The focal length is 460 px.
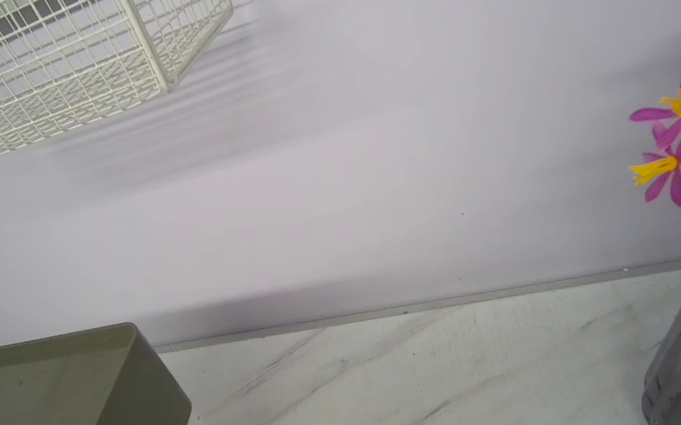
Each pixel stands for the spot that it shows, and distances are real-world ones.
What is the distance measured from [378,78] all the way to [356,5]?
56mm

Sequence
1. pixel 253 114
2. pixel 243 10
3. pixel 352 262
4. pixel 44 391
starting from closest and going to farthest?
pixel 44 391 → pixel 243 10 → pixel 253 114 → pixel 352 262

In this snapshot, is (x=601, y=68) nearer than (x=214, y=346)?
Yes

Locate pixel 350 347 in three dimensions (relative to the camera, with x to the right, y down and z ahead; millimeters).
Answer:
(9, 134, 483)

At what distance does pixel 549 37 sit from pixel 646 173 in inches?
7.52

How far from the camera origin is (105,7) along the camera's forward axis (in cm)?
37.4

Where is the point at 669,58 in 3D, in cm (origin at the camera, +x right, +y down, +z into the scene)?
(24.2, -10.3, 39.8)

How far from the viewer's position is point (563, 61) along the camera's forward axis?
0.399 metres

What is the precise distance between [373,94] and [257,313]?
27.9cm

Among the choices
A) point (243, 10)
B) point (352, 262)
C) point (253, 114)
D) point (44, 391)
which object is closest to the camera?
point (44, 391)

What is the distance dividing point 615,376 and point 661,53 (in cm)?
23.3

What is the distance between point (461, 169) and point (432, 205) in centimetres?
4.2

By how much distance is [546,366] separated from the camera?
0.414 m

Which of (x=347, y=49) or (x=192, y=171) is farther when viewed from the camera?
(x=192, y=171)

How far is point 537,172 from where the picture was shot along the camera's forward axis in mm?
448

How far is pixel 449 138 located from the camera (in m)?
0.433

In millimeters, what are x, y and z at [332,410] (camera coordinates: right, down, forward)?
(-9, 177, 429)

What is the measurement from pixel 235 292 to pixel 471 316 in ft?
0.859

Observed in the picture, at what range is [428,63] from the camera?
40.1 cm

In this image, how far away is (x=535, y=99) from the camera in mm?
415

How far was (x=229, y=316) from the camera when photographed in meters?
0.555

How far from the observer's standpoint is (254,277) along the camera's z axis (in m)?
0.523
